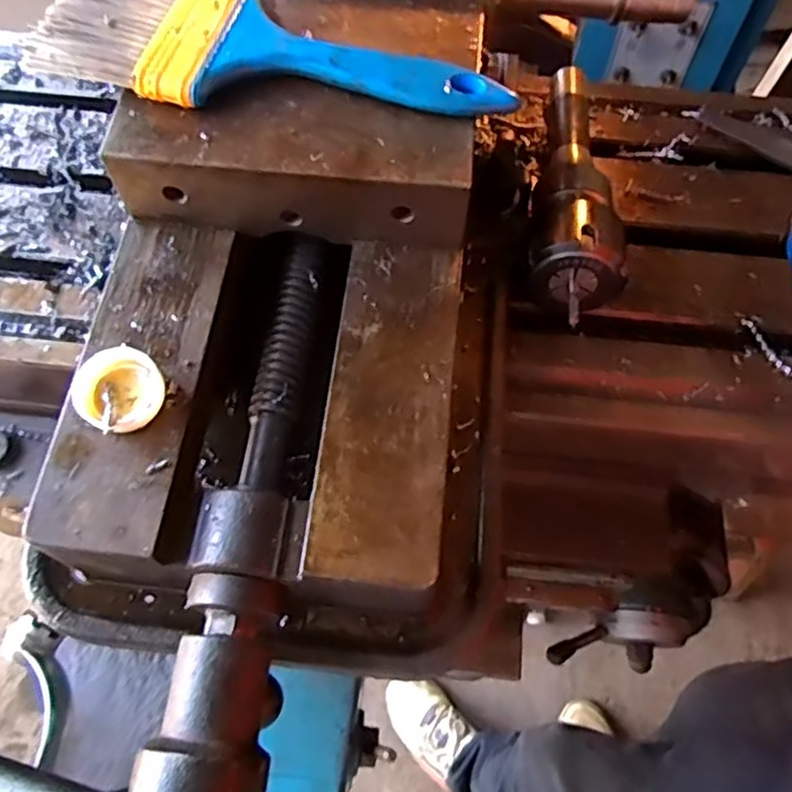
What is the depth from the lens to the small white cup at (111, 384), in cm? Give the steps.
Opposite edges: (69, 390), (165, 390)
Actual size across the view ≈ 3.8 cm
Apparent size = 165 - 69 = 96 px
Focal length ≈ 660 px
Distance = focal length · actual size / apparent size = 660 · 3.8 / 96 = 26.1 cm
